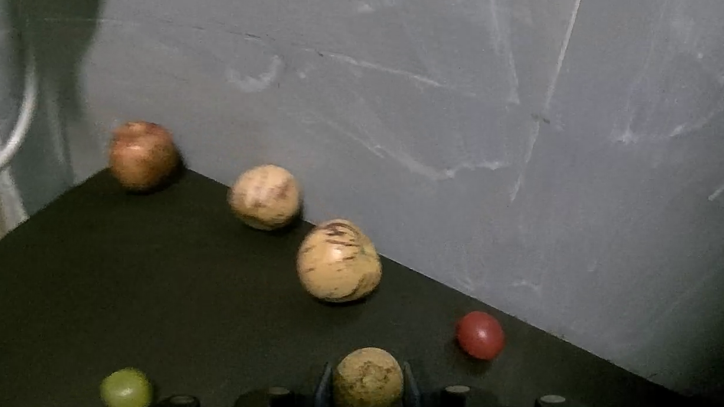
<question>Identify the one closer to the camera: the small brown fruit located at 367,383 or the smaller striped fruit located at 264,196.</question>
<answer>small brown fruit</answer>
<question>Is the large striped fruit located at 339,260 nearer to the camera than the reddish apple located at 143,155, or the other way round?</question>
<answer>large striped fruit</answer>
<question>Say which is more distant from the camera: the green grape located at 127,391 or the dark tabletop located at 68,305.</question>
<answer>dark tabletop</answer>
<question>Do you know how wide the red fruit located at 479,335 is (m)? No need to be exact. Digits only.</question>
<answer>0.03</answer>
